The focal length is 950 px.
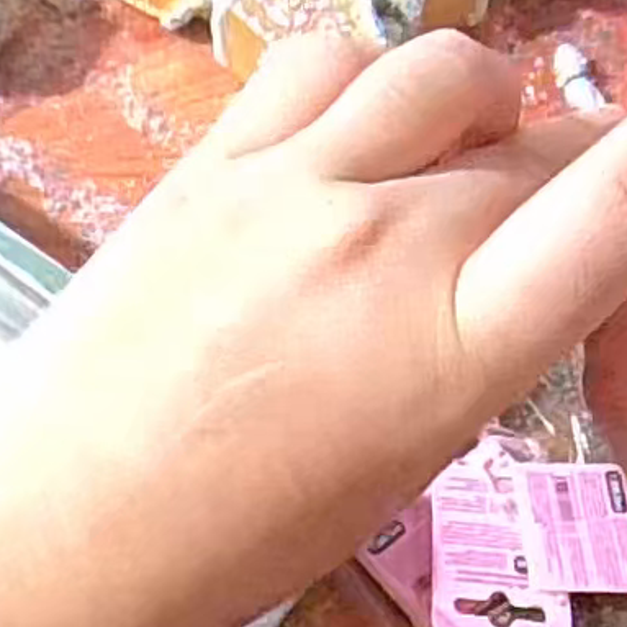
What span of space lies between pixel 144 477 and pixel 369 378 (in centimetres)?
3.9

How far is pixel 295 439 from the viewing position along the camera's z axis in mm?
148

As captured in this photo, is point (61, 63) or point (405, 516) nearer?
point (405, 516)

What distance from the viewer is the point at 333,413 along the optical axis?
14.6cm

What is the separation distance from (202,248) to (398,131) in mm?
38

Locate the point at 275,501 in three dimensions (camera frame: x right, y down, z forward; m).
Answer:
(-0.006, 0.030, 0.150)

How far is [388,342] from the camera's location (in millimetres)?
145

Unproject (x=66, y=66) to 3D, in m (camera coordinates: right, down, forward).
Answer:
(-0.122, -0.122, 0.464)

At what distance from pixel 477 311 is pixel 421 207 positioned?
0.82 inches

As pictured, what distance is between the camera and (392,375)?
14.6 cm

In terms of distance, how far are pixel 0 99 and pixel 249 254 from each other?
0.341m

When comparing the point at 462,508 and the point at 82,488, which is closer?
the point at 82,488

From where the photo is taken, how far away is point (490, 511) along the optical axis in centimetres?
32.7

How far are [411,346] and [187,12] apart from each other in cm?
35.2

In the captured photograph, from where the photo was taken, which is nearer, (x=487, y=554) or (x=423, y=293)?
(x=423, y=293)

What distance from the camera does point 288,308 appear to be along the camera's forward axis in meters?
0.147

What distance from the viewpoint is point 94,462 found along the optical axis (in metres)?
0.151

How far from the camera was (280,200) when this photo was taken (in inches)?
6.07

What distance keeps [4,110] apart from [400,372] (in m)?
0.354

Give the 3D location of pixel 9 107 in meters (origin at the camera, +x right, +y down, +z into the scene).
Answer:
(-0.145, -0.098, 0.445)

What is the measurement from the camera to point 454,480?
0.334 m

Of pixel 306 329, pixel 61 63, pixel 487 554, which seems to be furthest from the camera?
pixel 61 63

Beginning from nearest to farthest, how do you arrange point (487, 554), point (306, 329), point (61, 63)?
point (306, 329) → point (487, 554) → point (61, 63)
